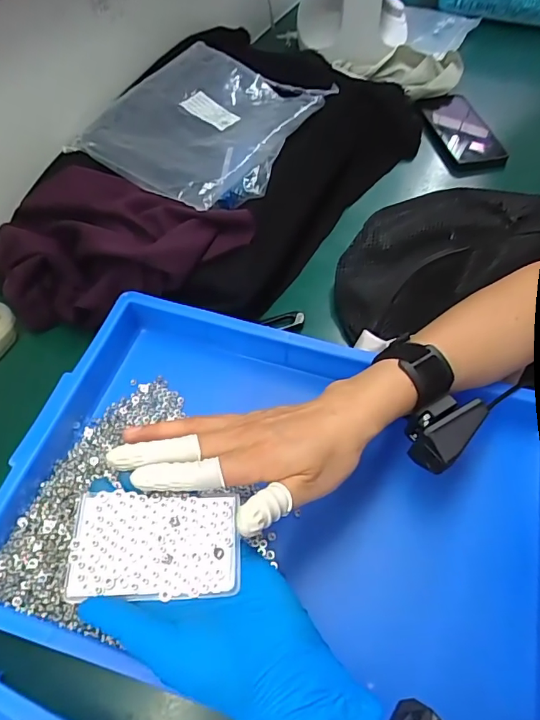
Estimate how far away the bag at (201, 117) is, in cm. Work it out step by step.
Edges: (63, 151), (337, 88)
Physical size ≈ 33.0 cm
Size in the image = √((337 - 63)² + (151 - 88)²) = 281 px
Focal length ≈ 480 px
Depth = focal length · physical size / size in the image = 480 · 33.0 / 281 = 56.4 cm
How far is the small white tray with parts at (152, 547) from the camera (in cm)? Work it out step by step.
Edges: (69, 547), (239, 543)
Physical size ≈ 10.0 cm
Size in the image = √((239 - 69)² + (547 - 543)²) = 170 px
Depth = focal length · physical size / size in the image = 480 · 10.0 / 170 = 28.2 cm
